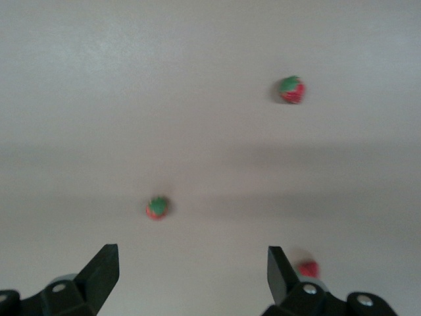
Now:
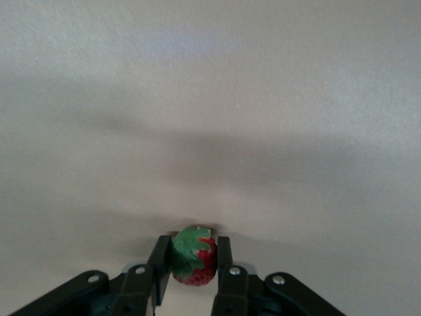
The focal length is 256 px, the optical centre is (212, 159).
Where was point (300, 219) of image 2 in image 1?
[333, 59]
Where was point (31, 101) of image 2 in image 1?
[204, 29]
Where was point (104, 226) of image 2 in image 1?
[242, 83]
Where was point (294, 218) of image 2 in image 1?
[330, 59]
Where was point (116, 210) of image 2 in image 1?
[247, 73]
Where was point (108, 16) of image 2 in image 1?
out of view
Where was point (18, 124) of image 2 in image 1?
[200, 41]
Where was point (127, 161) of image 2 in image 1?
[249, 48]
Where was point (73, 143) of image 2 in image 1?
[224, 44]
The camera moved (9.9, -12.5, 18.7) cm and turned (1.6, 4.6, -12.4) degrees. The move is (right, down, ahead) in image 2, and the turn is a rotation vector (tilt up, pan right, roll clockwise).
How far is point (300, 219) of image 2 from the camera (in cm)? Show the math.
In image 1: (333, 59)
Lens distortion: small
Corrected for the turn = (333, 59) rotated by (-1.6, -4.6, 12.4) degrees = (325, 95)
Parallax in y = 95 - 219 = -124 px
Pixels from centre = 95 - 159 = -64 px
Depth = (focal length * move down - pixels from centre * move ahead) / parallax = (256 * (-12.5) - (-64) * 18.7) / (-124) = (-3200 - (-1196.8)) / (-124) = -2003.2 / (-124) = 16.2 cm
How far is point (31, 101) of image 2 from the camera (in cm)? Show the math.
In image 1: (204, 29)
Lens distortion: small
Corrected for the turn = (204, 29) rotated by (-1.6, -4.6, 12.4) degrees = (211, 37)
Parallax in x = 211 - 31 = 180 px
Pixels from centre = 211 - 212 = -1 px
Depth = (focal length * move right - pixels from centre * move ahead) / parallax = (256 * 9.9 - (-1) * 18.7) / 180 = (2534.4 - (-18.7)) / 180 = 2553.1 / 180 = 14.2 cm
